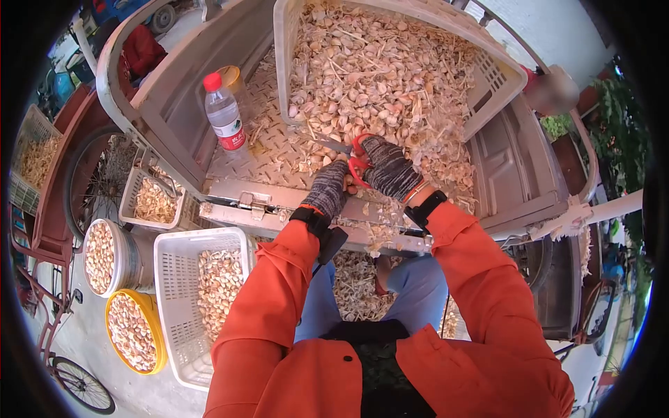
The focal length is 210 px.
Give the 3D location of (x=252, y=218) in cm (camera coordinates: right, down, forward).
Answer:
(-18.3, 1.2, 45.3)

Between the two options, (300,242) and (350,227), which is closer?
(300,242)

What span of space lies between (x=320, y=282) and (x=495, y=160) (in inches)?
23.19

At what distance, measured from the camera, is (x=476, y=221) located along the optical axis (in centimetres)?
28.1

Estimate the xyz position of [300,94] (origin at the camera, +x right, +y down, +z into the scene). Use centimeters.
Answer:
(-8.2, -28.9, 45.8)

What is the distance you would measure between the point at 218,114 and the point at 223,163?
0.499 feet

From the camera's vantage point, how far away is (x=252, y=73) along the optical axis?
547mm

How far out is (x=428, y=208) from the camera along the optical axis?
12.71 inches

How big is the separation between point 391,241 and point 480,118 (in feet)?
1.40

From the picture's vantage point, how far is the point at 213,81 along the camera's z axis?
263 millimetres

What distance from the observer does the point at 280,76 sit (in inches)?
13.66

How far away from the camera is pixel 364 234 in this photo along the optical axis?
1.612 ft

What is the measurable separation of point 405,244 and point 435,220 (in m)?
0.18

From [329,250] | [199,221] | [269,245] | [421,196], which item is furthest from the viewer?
[199,221]

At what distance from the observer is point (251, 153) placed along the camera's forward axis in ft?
1.57

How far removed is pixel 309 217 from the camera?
32.4 centimetres

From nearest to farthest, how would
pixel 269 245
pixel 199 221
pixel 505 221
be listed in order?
pixel 269 245 < pixel 505 221 < pixel 199 221

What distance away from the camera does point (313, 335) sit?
41.3cm

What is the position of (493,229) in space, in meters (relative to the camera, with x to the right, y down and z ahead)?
(0.433, 0.044, 0.465)

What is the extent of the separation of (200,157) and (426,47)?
67.4 centimetres

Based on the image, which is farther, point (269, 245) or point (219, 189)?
point (219, 189)

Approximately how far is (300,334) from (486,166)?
68.2 cm

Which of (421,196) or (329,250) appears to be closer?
(421,196)
